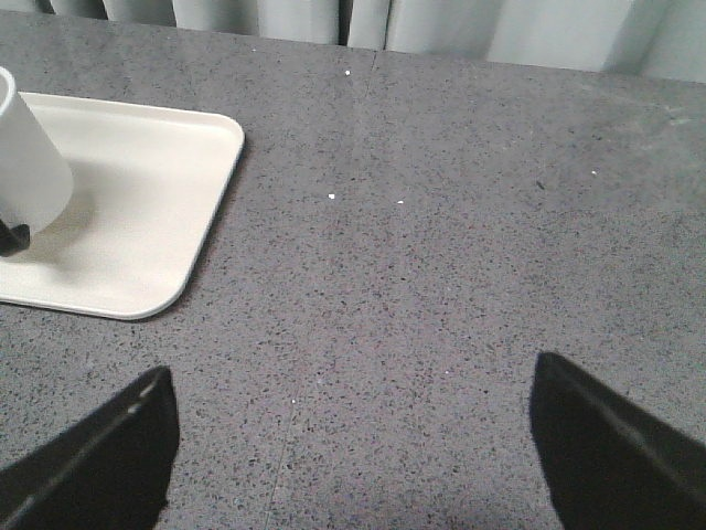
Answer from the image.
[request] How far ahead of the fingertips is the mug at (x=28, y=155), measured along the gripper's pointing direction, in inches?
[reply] ~9.8 in
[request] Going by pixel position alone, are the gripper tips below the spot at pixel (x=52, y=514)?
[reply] no
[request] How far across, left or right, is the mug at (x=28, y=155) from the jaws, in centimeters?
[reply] left by 20.9 cm
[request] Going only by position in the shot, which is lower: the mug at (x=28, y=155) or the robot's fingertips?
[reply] the robot's fingertips
